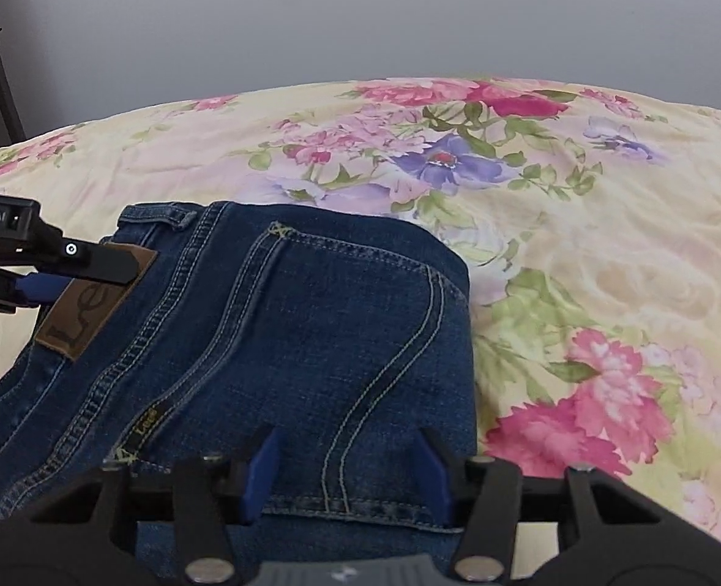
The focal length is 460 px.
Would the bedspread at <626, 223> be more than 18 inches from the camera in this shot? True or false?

False

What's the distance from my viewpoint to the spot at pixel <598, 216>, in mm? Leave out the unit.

305

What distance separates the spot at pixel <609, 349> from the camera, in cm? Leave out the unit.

21.8

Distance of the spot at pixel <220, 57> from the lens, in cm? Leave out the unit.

159.1

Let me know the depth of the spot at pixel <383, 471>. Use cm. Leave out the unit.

13.9

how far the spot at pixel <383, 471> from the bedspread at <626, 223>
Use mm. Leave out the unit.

269

